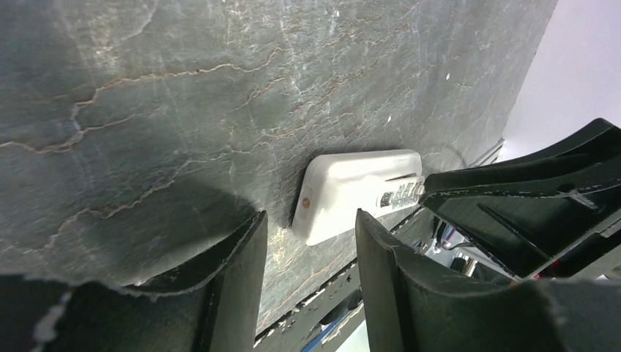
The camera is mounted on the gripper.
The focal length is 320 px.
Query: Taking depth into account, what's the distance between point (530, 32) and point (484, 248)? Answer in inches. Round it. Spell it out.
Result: Seventeen inches
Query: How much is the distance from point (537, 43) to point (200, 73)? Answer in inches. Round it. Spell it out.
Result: Twenty-seven inches
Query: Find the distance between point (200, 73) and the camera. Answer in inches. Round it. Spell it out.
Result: Four inches
